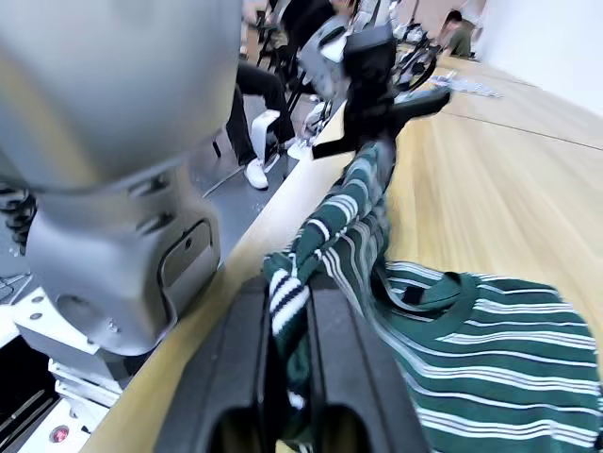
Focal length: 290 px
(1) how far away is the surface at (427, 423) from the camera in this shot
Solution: 16.3 centimeters
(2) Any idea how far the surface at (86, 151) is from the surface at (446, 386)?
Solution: 21.2 centimeters
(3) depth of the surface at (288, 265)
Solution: 8.5 centimeters
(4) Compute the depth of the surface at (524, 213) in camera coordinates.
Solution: 37.6 centimeters
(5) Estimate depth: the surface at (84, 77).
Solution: 8.9 centimeters
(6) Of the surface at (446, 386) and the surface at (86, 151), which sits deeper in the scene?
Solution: The surface at (446, 386)
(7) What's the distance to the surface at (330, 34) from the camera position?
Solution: 30.1 centimeters
